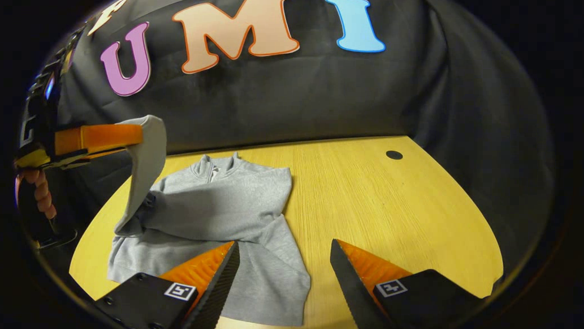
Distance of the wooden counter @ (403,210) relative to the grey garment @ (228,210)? Around 355mm.
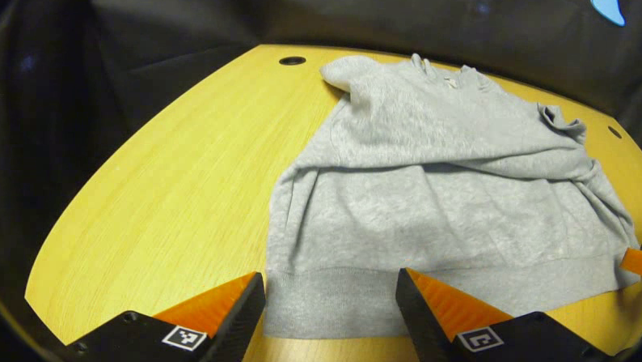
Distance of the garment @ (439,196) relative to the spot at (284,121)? Around 200mm.
